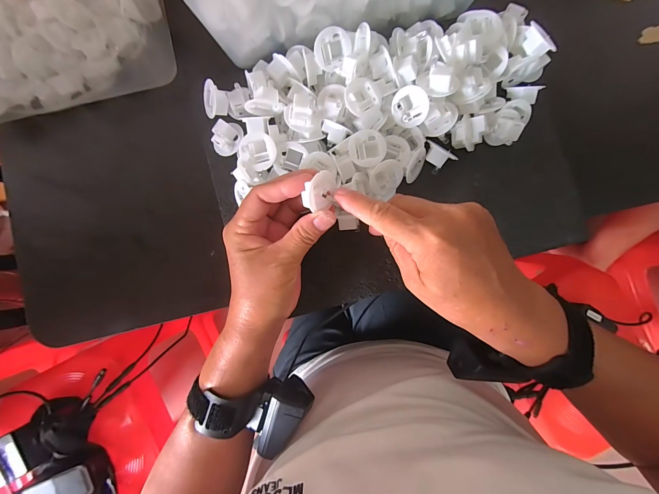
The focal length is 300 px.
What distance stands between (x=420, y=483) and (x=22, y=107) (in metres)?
0.48

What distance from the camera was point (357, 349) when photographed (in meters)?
0.40

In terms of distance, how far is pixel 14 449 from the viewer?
50.4 cm

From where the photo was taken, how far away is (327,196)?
238mm

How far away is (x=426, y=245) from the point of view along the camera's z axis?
19.0 centimetres

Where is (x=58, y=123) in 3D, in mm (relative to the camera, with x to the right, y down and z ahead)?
(-285, -130, 317)

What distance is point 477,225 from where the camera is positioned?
0.648ft

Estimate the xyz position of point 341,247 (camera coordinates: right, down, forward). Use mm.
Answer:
(12, 0, 289)

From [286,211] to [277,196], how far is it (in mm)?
38

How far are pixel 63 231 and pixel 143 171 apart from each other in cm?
9.0

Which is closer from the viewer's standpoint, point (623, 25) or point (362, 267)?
point (362, 267)

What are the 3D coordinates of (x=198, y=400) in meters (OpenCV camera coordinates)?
(-0.105, 0.122, 0.240)

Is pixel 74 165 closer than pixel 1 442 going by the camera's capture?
Yes

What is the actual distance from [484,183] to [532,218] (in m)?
0.06

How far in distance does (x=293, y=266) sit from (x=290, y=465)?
14.7cm

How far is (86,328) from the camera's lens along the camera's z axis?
29.0 centimetres

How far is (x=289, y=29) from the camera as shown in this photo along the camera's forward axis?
0.899ft

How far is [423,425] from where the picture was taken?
23.8 cm

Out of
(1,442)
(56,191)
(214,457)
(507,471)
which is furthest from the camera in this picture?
(1,442)

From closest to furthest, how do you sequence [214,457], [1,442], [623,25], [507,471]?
[507,471] < [214,457] < [623,25] < [1,442]

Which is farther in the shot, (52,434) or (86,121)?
(52,434)

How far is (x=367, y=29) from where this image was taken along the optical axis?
260mm

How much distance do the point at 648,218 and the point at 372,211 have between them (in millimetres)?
916
